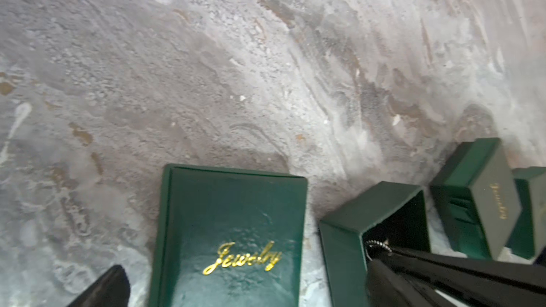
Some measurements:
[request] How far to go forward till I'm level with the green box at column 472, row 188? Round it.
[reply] 11 cm
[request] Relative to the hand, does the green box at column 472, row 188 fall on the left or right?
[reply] Right
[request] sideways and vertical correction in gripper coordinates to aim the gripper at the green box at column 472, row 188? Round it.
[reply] 20 cm right, 5 cm down
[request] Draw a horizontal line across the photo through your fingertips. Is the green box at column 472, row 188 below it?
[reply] No
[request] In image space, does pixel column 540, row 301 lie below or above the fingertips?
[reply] Below
